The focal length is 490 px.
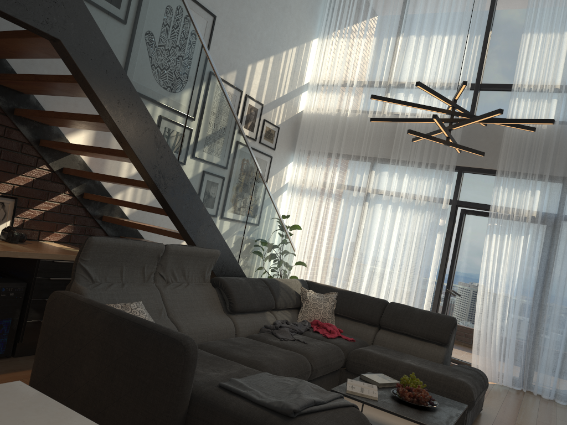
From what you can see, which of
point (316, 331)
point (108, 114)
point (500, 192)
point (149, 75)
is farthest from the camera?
point (500, 192)

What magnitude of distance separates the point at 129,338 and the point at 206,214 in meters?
1.65

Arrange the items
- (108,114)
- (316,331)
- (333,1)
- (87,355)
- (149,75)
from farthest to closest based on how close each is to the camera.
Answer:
(333,1) → (316,331) → (149,75) → (108,114) → (87,355)

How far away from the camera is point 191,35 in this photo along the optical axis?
11.6ft

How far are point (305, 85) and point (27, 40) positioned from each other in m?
4.93

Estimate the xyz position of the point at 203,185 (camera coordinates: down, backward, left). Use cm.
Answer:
(-22, -392, 64)

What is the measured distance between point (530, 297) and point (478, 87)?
2.70 metres

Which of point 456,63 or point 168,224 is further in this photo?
point 456,63

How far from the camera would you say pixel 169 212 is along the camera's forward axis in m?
3.66

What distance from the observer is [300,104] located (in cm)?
733

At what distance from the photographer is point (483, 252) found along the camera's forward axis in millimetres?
5817

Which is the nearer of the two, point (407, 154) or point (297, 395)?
point (297, 395)

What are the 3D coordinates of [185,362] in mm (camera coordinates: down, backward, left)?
(692, -2261, 453)

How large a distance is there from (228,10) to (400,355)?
4.14 meters

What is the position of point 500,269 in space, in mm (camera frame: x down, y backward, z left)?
(672, -5761, -2550)

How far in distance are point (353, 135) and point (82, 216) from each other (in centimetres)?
389

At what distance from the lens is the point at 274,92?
6.68 meters

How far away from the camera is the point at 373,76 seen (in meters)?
6.90

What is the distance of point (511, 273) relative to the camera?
18.7ft

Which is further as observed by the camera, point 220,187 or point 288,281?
point 288,281

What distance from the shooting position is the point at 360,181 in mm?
6837

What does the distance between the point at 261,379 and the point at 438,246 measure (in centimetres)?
403

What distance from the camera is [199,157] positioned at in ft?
12.6
